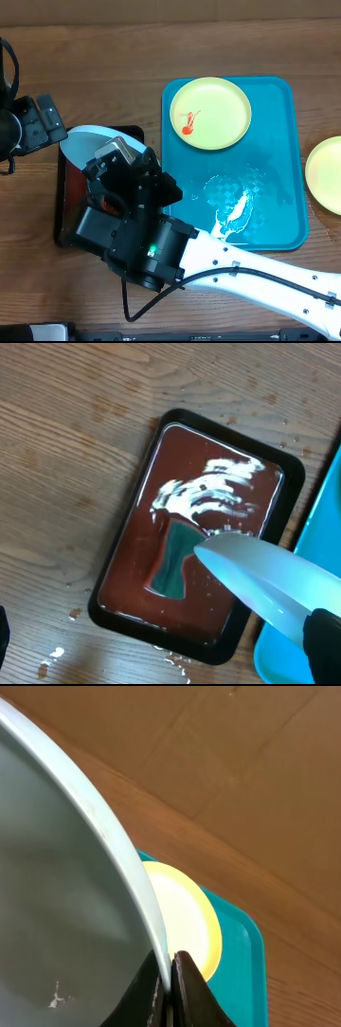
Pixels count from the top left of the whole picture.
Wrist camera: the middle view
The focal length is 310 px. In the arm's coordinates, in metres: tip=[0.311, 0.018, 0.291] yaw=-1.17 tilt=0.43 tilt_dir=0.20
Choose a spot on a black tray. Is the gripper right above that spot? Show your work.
Black tray: pixel (128, 532)
Where the gripper would land: (135, 531)
Offset right in the picture ≈ -0.008 m
Offset up in the picture ≈ -0.002 m
Picture right, in the arm's axes = (cos(yaw), sin(yaw)) = (cos(-1.17), sin(-1.17)) = (0.390, -0.921)
Picture up, in the arm's axes = (-sin(yaw), cos(yaw)) = (0.921, 0.390)
Move = offset right × picture right + offset up × picture up = -0.008 × (0.390, -0.921) + (-0.002) × (0.921, 0.390) = (-0.005, 0.007) m
Goal = tip + move = (0.311, 0.018) + (-0.005, 0.007) = (0.306, 0.025) m
Distance to move = √((-0.005)² + 0.007²) = 0.009 m
Lined up (within 0.02 m)? 0.009 < 0.02, so yes
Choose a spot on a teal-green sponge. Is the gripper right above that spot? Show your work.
Teal-green sponge: pixel (176, 561)
Where the gripper would land: (135, 531)
Offset right in the picture ≈ 0.053 m
Offset up in the picture ≈ -0.039 m
Picture right, in the arm's axes = (cos(yaw), sin(yaw)) = (cos(-1.17), sin(-1.17)) = (0.390, -0.921)
Picture up, in the arm's axes = (-sin(yaw), cos(yaw)) = (0.921, 0.390)
Move = offset right × picture right + offset up × picture up = 0.053 × (0.390, -0.921) + (-0.039) × (0.921, 0.390) = (-0.015, -0.064) m
Goal = tip + move = (0.311, 0.018) + (-0.015, -0.064) = (0.296, -0.046) m
Distance to move = √((-0.015)² + (-0.064)²) = 0.066 m
Lined up (within 0.02 m)? 0.066 ≥ 0.02, so no
